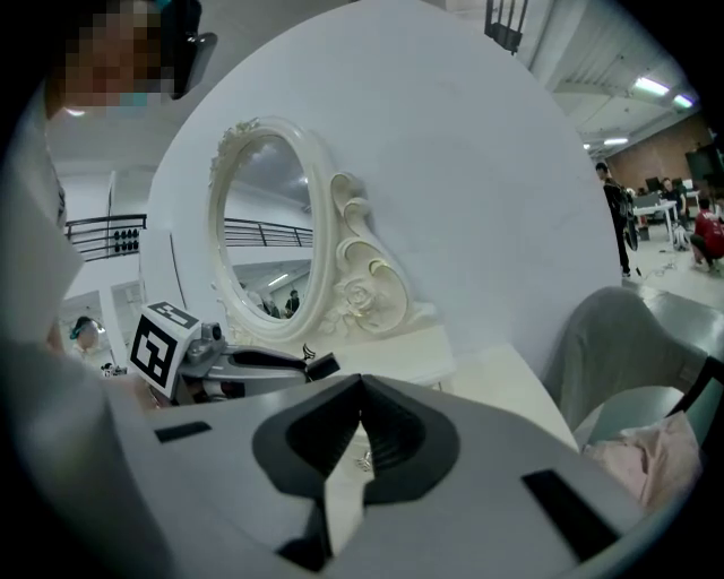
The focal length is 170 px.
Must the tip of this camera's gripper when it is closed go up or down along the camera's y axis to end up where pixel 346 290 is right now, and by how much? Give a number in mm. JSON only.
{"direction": "up", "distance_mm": 53}

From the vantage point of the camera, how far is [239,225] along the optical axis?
0.481m

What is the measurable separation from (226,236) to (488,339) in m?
0.831

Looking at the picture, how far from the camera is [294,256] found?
41.5 centimetres

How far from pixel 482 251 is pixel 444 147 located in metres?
0.208

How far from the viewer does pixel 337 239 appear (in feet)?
1.017

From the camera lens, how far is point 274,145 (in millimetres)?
351

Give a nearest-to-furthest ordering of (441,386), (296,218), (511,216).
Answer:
1. (441,386)
2. (511,216)
3. (296,218)

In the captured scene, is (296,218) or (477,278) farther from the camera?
(296,218)

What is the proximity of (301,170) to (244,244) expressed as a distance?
0.314 metres

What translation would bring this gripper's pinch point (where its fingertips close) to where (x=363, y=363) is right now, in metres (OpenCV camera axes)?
(0.005, 0.067, 0.158)

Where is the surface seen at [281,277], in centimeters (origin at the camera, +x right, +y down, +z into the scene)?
(-23.4, -3.5, 44.8)

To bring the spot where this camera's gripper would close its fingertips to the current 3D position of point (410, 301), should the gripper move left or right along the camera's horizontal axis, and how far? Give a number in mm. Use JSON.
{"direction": "right", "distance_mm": 85}

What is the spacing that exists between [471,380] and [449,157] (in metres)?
0.394

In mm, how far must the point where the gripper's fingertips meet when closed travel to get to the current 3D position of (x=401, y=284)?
201

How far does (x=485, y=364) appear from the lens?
0.828ft

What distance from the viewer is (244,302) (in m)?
0.502

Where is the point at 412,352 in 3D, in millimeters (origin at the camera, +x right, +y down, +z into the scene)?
(71, 93, 240)

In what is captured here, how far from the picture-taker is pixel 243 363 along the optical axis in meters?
0.180

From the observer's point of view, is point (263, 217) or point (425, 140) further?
point (263, 217)

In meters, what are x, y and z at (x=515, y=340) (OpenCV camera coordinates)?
(0.296, 0.100, 0.263)

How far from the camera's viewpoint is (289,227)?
0.408 m

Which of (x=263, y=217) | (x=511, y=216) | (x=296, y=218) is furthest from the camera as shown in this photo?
(x=263, y=217)

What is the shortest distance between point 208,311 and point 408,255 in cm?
95.9

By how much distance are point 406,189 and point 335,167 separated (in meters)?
0.162

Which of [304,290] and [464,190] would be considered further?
[304,290]

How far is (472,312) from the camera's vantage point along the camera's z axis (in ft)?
0.945
